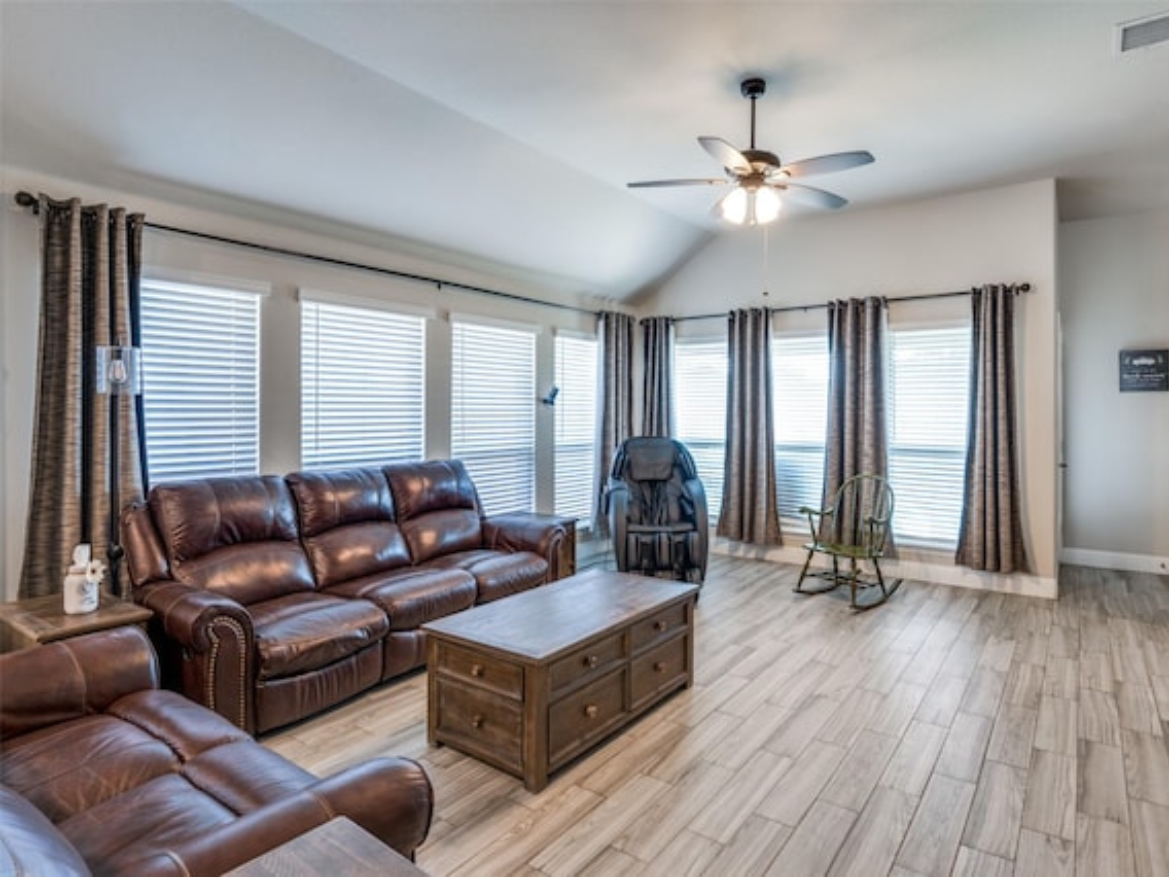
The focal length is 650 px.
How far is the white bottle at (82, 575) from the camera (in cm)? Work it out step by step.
Endpoints: (87, 543), (78, 614)
Physical span ≈ 27.8 cm
Span in pixels = √((87 − 78)² + (614 − 543)²) = 72 px
Distance from the camera = focal length × physical span ÷ span in pixels = 650 × 27.8 ÷ 72 = 251.0 cm
